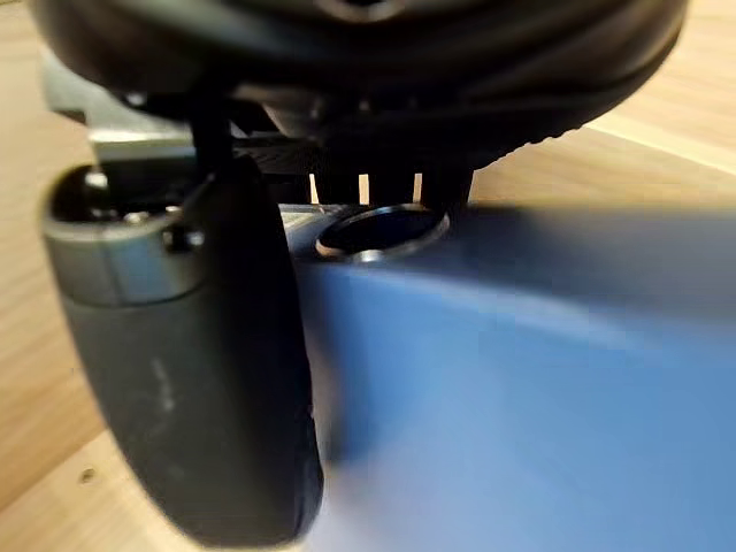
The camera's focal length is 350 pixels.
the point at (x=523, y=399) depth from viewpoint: 0.06 m
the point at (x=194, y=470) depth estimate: 0.06 m
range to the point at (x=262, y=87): 0.05 m
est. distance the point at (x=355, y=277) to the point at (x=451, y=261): 0.02 m
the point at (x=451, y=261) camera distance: 0.06 m
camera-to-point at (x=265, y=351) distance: 0.06 m
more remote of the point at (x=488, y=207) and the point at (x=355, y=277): the point at (x=488, y=207)
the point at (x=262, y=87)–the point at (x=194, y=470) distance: 0.07 m
